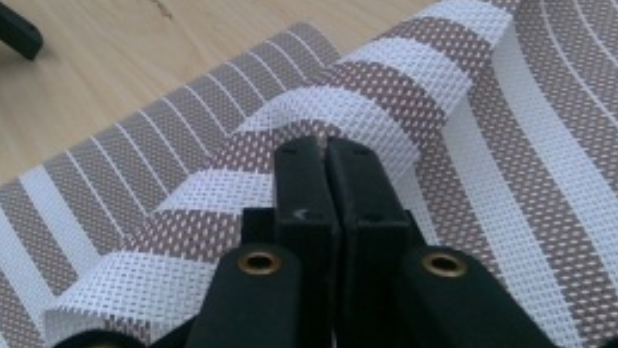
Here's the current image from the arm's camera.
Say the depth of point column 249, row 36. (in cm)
Its depth is about 32.1 centimetres.
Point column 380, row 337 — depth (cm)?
Its depth is about 7.6 centimetres.
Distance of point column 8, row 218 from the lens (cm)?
Roughly 21.4 centimetres.
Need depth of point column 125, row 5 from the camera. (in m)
Point column 125, row 5 sits about 0.348 metres away.
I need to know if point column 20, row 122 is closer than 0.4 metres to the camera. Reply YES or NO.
YES
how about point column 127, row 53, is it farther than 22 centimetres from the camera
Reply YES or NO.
YES
